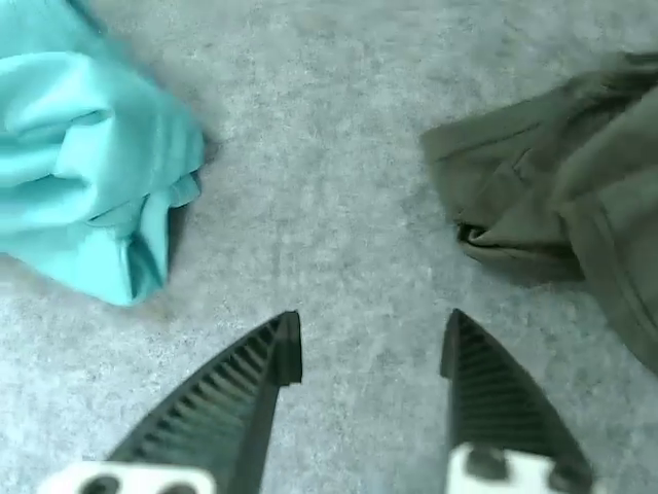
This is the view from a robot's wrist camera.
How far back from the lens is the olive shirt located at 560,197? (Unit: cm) It's roughly 24.6 cm from the lens.
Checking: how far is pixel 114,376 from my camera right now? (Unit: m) Roughly 0.280 m from the viewpoint.
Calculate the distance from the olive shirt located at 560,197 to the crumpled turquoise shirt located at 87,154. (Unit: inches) About 9.5 in, straight-line.
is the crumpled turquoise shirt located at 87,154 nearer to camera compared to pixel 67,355 Yes
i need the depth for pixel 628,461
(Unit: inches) Around 10.0 in.
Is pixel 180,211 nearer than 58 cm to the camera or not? Yes
